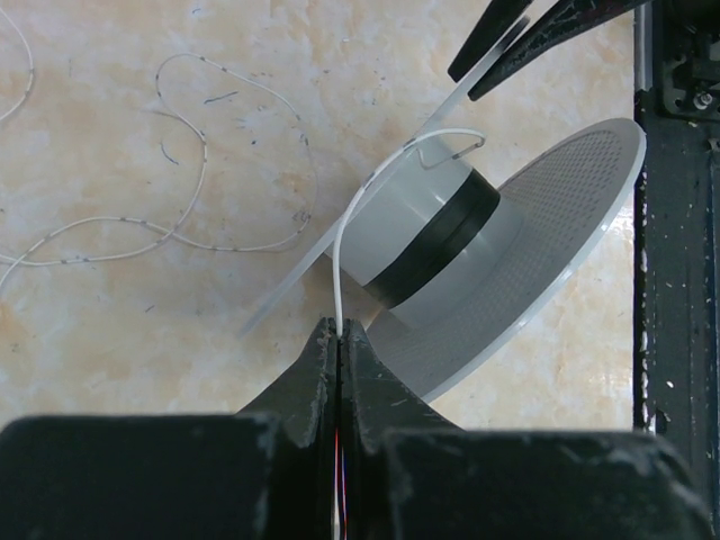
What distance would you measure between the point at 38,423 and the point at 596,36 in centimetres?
48.1

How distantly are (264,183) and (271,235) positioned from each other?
37 millimetres

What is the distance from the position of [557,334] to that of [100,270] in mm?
328

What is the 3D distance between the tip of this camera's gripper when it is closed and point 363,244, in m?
0.087

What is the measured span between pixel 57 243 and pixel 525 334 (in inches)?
13.04

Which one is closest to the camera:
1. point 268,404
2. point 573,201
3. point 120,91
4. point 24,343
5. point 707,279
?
point 268,404

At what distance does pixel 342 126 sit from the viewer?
0.353m

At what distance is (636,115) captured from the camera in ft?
1.362

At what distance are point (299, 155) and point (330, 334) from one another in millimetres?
235

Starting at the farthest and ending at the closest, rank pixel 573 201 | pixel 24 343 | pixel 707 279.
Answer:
pixel 707 279
pixel 24 343
pixel 573 201

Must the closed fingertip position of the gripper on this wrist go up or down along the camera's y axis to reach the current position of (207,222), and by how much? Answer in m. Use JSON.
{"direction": "up", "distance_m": 0.052}

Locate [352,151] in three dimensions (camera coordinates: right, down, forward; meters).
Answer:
(-0.006, -0.086, 0.353)

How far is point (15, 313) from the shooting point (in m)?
0.293

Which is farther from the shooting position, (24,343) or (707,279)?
(707,279)

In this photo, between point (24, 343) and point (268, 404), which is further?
point (24, 343)

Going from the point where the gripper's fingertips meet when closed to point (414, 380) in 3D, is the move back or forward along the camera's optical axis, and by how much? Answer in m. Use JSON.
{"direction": "forward", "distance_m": 0.040}

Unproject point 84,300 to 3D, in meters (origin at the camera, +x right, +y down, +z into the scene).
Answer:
(-0.177, 0.020, 0.303)

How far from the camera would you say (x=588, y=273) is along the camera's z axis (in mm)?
385

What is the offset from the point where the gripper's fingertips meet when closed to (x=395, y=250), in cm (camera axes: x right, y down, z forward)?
(2.2, -2.8, 7.6)

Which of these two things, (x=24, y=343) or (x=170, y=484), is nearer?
(x=170, y=484)

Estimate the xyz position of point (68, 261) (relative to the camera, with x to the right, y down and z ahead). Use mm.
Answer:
(-188, -5, 303)

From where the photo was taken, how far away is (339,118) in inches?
13.92

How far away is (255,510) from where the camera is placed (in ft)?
0.104

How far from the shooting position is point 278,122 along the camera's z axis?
0.343 metres

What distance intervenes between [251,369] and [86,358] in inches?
4.10

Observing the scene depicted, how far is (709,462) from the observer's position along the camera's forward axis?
387 mm

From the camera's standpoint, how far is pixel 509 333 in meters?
0.169
